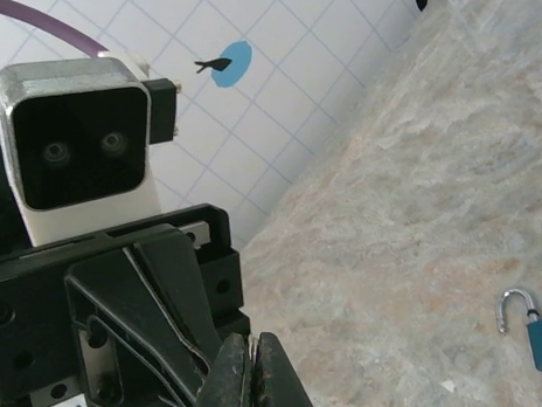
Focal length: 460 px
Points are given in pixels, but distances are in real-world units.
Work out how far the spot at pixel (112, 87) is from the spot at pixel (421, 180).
0.479 meters.
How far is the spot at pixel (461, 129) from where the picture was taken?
0.556 meters.
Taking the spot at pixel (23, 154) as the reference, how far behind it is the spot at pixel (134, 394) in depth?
0.022 meters.
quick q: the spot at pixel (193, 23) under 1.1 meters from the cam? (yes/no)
Yes.
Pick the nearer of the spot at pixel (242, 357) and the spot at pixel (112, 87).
The spot at pixel (242, 357).
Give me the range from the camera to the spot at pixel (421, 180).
0.557 meters.
